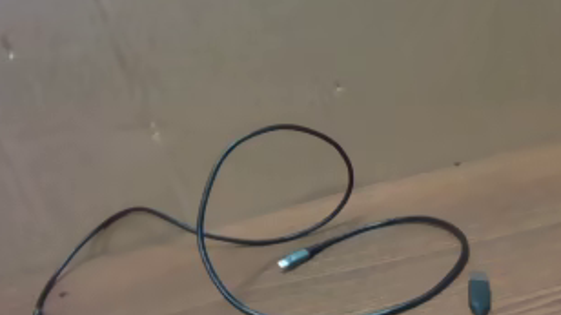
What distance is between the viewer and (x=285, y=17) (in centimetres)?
58.6

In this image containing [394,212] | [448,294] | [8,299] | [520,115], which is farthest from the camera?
[8,299]

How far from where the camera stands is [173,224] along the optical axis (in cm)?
66.8

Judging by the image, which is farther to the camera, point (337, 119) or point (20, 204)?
point (20, 204)

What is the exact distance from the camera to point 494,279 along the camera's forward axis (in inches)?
16.20

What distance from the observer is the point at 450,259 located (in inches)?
17.84

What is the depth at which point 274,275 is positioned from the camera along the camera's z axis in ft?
1.70

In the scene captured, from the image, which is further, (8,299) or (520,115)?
(8,299)

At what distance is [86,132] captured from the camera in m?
0.64

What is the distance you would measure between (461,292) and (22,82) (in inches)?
18.31

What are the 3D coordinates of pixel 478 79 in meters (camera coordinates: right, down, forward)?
(0.203, -0.081, 0.589)

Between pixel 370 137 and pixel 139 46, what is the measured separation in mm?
242

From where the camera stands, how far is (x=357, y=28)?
1.911ft

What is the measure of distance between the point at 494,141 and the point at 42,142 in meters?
0.47

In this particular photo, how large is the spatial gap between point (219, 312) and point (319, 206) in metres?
0.18

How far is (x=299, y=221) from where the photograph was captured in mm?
604

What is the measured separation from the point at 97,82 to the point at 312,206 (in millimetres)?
243

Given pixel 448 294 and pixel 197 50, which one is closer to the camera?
pixel 448 294

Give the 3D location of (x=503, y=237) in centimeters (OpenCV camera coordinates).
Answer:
(18.1, 6.5, 45.6)

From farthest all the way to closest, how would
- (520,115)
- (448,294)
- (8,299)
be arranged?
(8,299)
(520,115)
(448,294)

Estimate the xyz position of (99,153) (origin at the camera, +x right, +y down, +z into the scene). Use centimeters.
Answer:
(-18.0, -0.2, 64.7)

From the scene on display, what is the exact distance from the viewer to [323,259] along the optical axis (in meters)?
0.52

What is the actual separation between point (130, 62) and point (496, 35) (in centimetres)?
36.1
